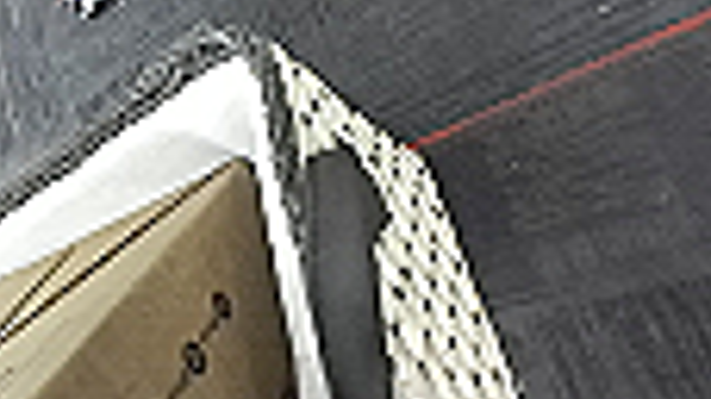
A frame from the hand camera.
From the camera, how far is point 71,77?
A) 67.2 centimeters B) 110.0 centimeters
B) 110.0 centimeters
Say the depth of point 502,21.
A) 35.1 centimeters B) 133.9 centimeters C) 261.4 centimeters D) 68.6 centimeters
D) 68.6 centimeters
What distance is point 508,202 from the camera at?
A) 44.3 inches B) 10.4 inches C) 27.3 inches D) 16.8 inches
C) 27.3 inches
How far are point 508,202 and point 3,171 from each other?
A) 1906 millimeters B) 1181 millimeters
B) 1181 millimeters
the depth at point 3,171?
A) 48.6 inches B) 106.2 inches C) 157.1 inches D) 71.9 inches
A) 48.6 inches
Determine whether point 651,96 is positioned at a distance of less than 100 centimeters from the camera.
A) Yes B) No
A) Yes
